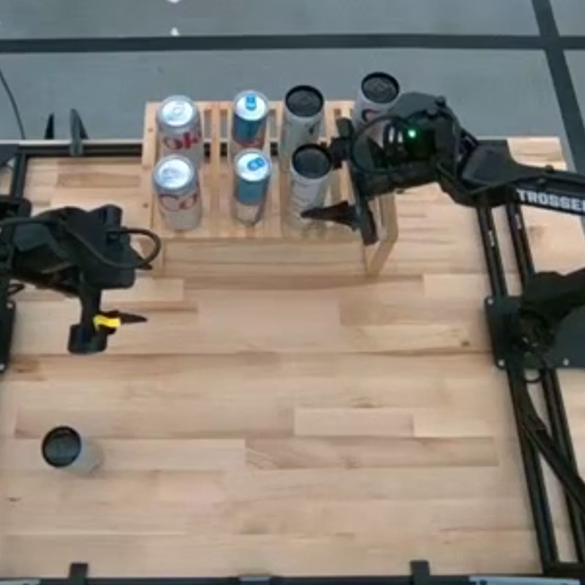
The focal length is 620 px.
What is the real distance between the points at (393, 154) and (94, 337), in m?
0.463
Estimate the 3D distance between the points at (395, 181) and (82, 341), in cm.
46.1
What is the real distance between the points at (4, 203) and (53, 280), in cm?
10.2
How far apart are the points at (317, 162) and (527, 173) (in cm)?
27.8
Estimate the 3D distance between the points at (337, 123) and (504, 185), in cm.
24.3
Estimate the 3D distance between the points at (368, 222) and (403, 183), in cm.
8.1
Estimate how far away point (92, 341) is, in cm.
70.2
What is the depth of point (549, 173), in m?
0.748
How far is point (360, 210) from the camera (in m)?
0.835
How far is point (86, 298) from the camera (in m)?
0.737
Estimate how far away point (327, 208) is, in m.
0.868
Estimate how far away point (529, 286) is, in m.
0.927
